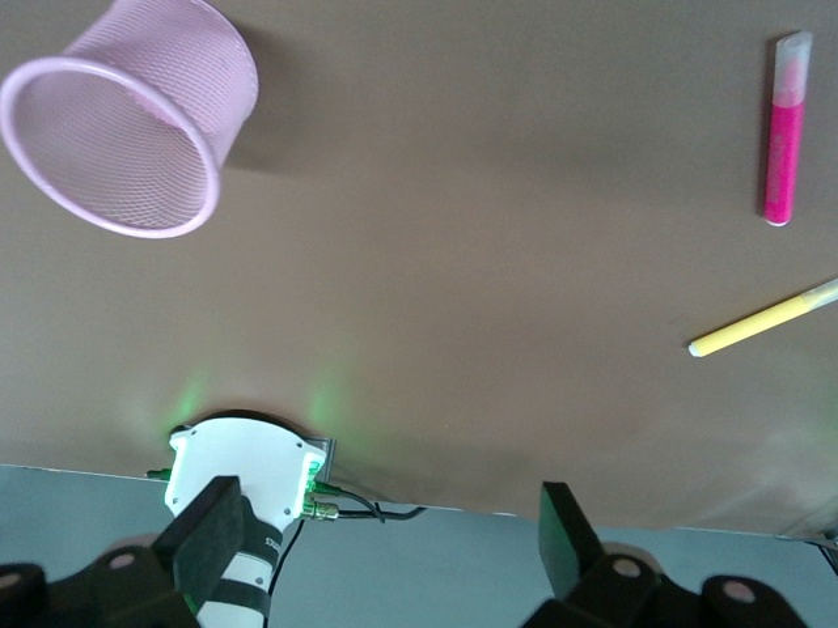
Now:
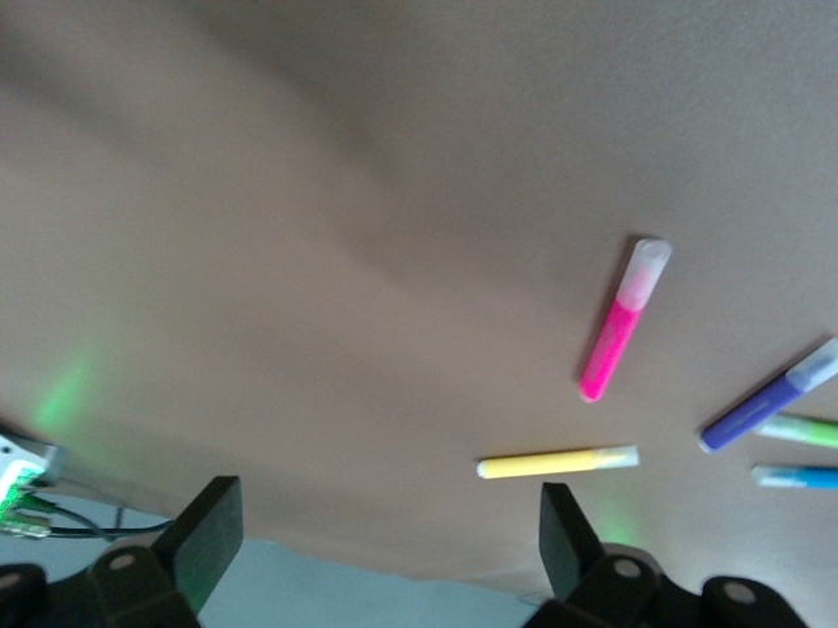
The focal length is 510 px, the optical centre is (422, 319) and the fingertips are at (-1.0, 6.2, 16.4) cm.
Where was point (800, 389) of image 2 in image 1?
out of view
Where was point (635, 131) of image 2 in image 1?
out of view
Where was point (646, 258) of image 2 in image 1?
[790, 50]
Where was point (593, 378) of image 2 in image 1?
[776, 199]
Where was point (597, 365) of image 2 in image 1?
[776, 182]
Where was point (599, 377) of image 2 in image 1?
[781, 195]
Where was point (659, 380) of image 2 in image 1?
out of view
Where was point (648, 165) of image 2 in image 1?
out of view
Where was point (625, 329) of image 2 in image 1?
[791, 130]
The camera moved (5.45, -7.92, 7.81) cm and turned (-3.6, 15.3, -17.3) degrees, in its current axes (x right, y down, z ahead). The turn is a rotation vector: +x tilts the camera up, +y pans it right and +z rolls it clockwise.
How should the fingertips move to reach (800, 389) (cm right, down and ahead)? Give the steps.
Match in image 1: out of view, so can't triangulate
Estimated depth ≈ 29.5 cm
Right of the camera ≈ 22.2 cm
Down from the camera ≈ 4.1 cm
Offset = (right, down, depth) − fingertips = (22.2, 4.1, 29.5) − (-1.0, 6.2, 16.4) = (23.2, -2.1, 13.1) cm
Is that point where the fingertips would close? no
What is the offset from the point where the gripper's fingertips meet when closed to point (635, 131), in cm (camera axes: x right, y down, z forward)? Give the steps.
Match in image 1: out of view, so can't triangulate
Estimated depth ≈ 18.7 cm
Right of the camera = (x − centre x) × depth ÷ focal length = (635 − 422) × 18.7 ÷ 510 = 7.8 cm
Down from the camera = (y − centre y) × depth ÷ focal length = (131 − 319) × 18.7 ÷ 510 = -6.9 cm
Offset = (right, down, depth) − fingertips = (7.8, -6.9, 18.7) − (-1.0, 6.2, 16.4) = (8.8, -13.1, 2.3) cm
Is that point where the fingertips would close? no
